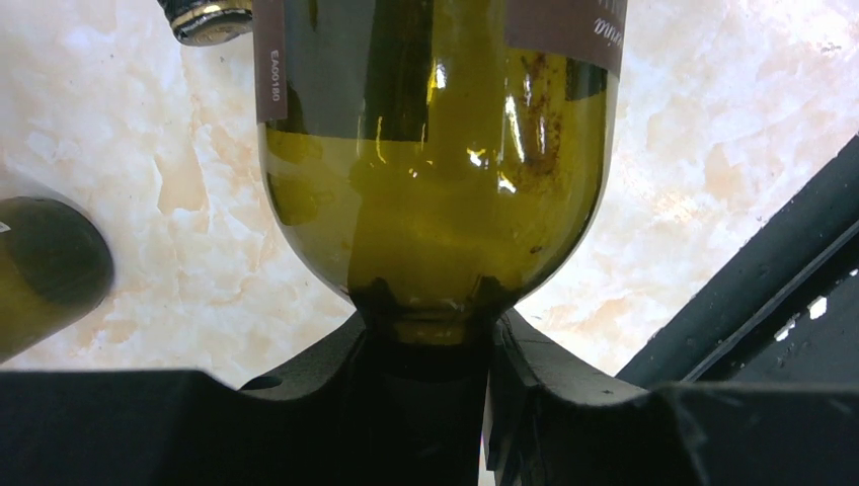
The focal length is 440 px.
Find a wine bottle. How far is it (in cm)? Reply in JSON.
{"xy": [437, 100], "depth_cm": 7.0}
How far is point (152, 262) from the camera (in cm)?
24.6
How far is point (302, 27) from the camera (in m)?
0.071
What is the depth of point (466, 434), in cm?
10.5
